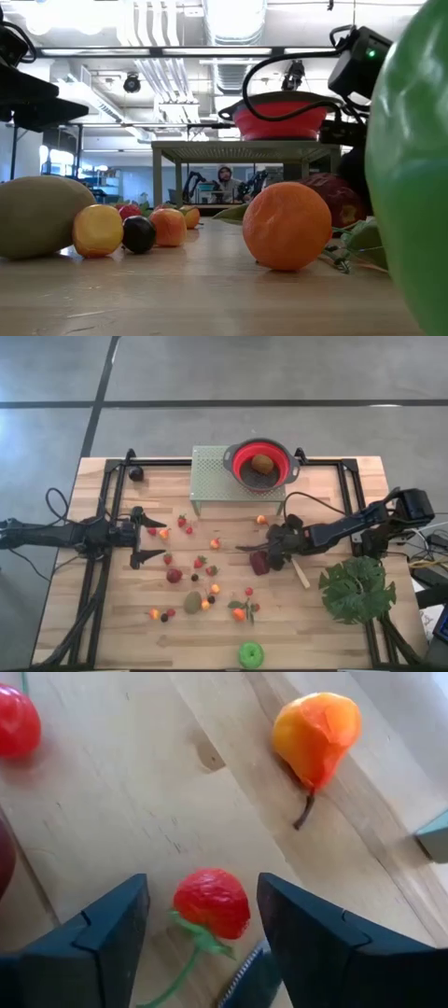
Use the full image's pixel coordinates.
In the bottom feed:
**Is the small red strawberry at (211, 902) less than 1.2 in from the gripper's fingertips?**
Yes

